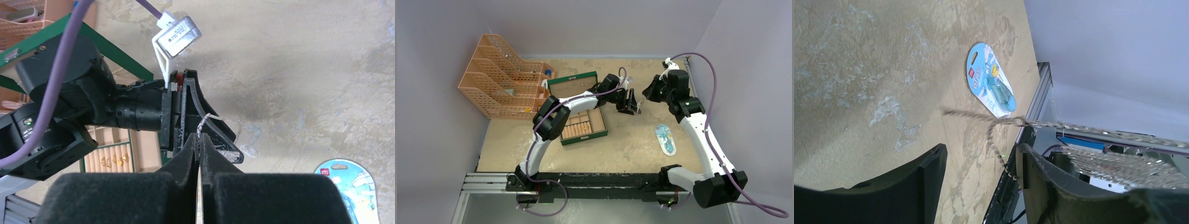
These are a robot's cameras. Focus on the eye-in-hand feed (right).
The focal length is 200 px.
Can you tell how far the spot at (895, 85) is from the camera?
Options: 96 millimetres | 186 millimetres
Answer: 186 millimetres
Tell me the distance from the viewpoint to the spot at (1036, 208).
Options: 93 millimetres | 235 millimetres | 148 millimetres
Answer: 93 millimetres
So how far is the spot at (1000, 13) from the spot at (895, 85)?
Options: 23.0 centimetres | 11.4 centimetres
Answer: 23.0 centimetres
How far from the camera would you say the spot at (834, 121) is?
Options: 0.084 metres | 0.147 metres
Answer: 0.147 metres
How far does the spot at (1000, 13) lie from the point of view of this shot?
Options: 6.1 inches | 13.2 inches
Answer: 13.2 inches
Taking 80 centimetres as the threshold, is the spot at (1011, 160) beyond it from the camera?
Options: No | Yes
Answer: No
